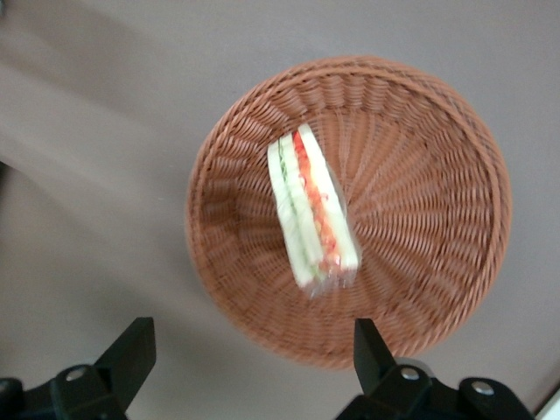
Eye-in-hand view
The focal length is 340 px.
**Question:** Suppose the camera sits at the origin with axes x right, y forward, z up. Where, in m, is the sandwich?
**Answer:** [0.022, 0.267, 0.003]

